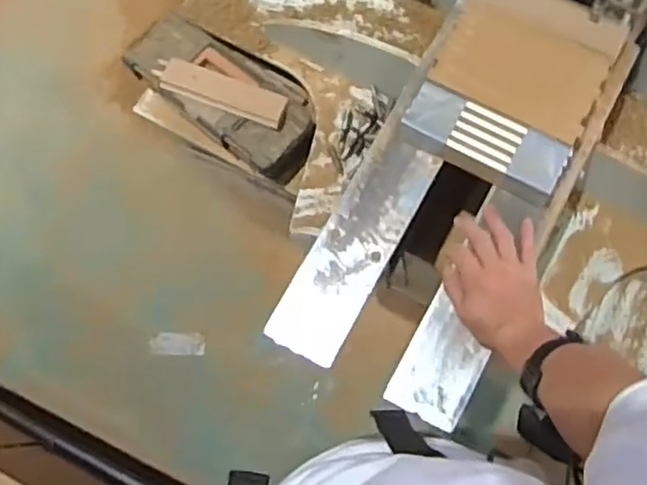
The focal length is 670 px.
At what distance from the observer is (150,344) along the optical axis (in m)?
1.466

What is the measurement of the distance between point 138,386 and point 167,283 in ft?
0.713

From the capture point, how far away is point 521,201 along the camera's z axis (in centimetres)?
70.8

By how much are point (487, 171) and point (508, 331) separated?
18.1cm

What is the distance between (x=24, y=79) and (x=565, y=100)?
1353mm

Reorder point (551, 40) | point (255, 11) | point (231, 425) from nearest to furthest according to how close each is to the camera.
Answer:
point (551, 40) → point (255, 11) → point (231, 425)

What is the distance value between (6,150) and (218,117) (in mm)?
896

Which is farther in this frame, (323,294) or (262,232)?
(262,232)

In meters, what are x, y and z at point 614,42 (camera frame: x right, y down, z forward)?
(0.327, -0.226, 0.714)

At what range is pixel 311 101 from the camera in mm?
957

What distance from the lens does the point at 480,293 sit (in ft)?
2.153

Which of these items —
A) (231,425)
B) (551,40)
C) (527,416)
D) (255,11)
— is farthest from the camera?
(231,425)

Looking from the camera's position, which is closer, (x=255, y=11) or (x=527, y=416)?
(x=527, y=416)

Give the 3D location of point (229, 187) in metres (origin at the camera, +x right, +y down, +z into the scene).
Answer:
(-0.195, -0.118, 1.448)

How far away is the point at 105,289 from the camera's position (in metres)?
1.482

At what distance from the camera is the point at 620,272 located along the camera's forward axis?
33.16 inches

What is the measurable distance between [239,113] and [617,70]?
0.489m

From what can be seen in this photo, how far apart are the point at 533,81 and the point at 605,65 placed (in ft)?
0.269

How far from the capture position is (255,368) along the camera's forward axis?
4.732 feet

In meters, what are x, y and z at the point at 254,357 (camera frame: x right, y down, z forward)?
(-0.141, 0.240, 1.444)

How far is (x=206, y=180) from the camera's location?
1.467 metres

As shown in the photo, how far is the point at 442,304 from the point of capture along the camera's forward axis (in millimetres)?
695

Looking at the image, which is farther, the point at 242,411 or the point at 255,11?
the point at 242,411
